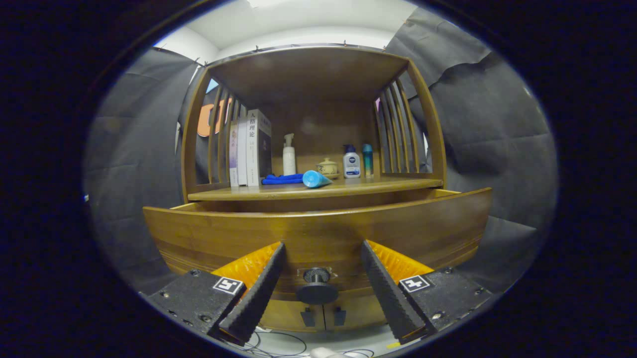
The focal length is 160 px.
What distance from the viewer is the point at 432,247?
6.11 inches

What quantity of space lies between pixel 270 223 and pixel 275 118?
565mm

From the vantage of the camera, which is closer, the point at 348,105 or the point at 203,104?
the point at 348,105

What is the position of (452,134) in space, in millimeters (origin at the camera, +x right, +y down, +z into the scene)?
(677, -287, 592)

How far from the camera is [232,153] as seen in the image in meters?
0.421

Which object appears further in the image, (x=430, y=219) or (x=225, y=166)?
(x=225, y=166)

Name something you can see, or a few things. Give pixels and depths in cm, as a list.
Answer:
- white pump bottle [289,155]: 54.6 cm
- folded blue cloth [282,179]: 45.4 cm
- small lidded ceramic pot [327,167]: 51.7 cm
- wooden drawer [318,233]: 14.5 cm
- teal bottle [367,160]: 58.0 cm

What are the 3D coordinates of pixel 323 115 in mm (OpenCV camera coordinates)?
(1, -303, 587)

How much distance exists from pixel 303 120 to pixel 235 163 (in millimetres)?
326

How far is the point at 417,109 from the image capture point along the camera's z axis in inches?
31.03

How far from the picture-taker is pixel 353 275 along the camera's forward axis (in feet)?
0.493

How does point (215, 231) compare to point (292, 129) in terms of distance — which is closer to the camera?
point (215, 231)

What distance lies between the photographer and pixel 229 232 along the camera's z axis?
0.142 meters

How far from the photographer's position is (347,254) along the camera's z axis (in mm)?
149

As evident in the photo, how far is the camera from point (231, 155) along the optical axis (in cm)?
42.2

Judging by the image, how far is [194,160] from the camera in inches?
10.17

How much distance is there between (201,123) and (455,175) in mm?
1626

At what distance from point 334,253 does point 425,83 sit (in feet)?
1.394
